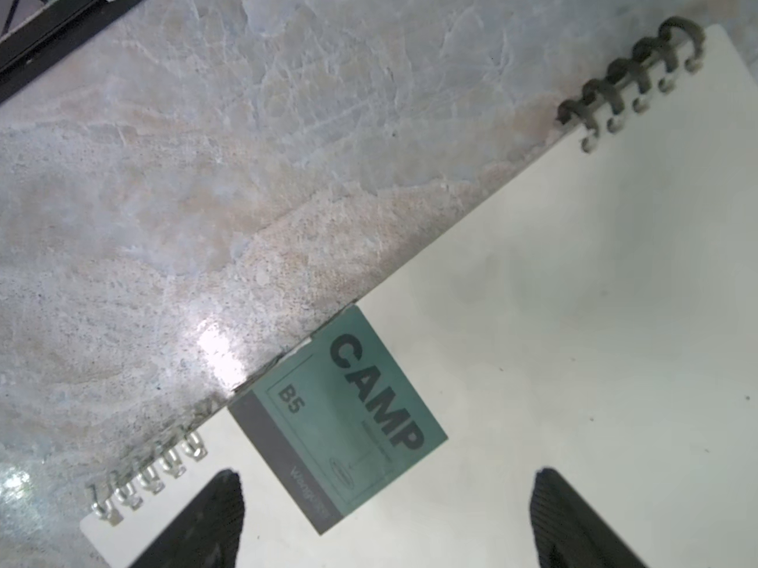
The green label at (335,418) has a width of 6 cm.
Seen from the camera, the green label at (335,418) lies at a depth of 15 cm.
